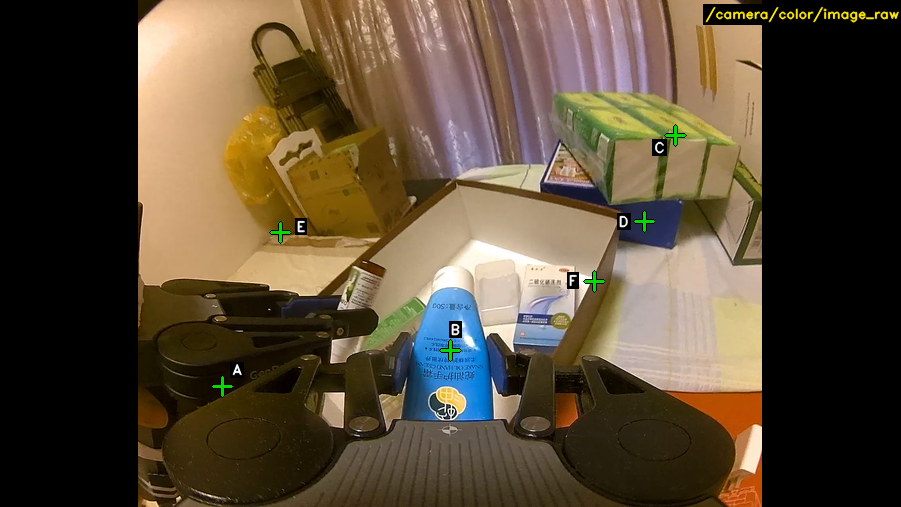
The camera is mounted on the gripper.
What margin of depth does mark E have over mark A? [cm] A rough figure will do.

136

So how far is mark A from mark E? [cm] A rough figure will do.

163

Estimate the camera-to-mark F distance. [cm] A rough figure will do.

24

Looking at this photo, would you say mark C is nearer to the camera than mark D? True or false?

true

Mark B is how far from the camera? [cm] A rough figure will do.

13

